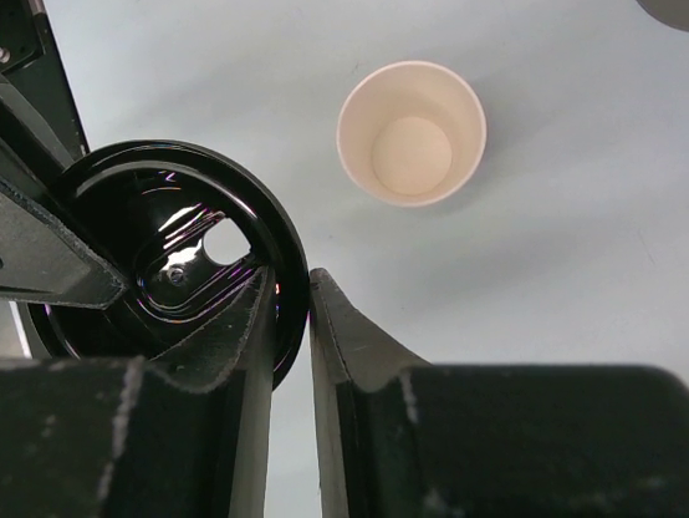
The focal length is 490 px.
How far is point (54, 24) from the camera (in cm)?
47.0
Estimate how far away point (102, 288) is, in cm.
15.1
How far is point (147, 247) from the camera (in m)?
0.164
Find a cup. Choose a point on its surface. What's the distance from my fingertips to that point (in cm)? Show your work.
Where the fingertips would meet: pixel (292, 277), depth ≈ 14.9 cm
Cup: pixel (411, 122), depth ≈ 37.8 cm
Forward = object depth - fingertip depth = 37.8 - 14.9 = 22.9 cm
Right of the fingertips ≈ 9.0 cm
Down from the fingertips ≈ -9.4 cm
Total distance = √(forward² + right² + down²) = √(22.9² + 9.0² + (-9.4)²) = 26.3 cm
